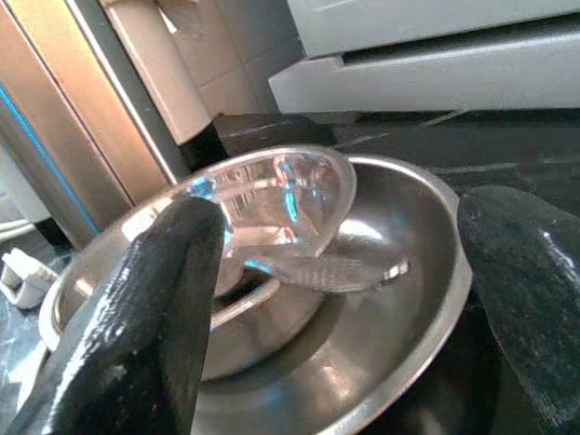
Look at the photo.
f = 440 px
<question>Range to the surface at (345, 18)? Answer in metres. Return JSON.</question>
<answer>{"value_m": 0.410}</answer>
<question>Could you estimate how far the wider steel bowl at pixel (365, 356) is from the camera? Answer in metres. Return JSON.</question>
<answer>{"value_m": 0.157}</answer>
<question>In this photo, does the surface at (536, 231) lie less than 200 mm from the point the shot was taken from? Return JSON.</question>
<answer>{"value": true}</answer>
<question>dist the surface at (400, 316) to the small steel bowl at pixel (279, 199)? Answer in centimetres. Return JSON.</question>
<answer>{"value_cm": 8.6}</answer>
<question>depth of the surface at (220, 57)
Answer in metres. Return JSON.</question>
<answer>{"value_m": 0.575}</answer>
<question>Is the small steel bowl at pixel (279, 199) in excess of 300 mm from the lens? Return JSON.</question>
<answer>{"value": false}</answer>
